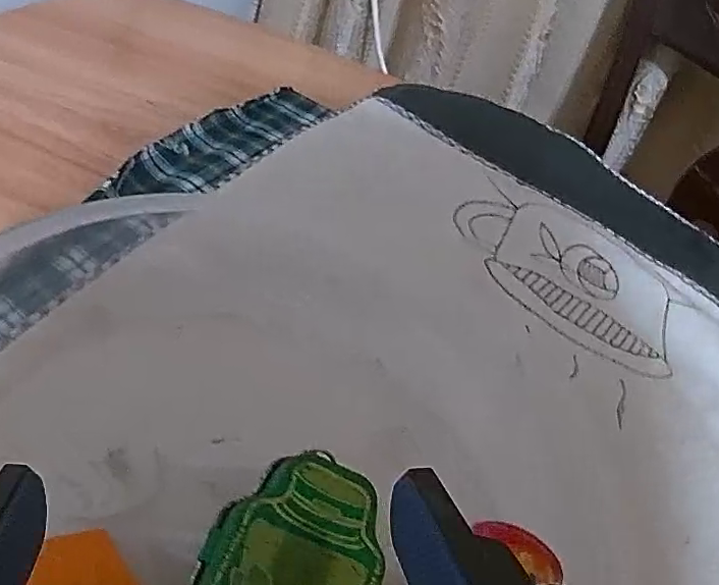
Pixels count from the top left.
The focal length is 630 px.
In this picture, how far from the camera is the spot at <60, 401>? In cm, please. 16.8 cm
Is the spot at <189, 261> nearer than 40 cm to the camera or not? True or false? True
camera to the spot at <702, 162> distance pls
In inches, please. 21.3 in
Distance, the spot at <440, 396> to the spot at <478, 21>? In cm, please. 51.4 cm
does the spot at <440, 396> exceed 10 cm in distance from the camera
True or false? True
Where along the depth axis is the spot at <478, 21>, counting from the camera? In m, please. 0.614 m
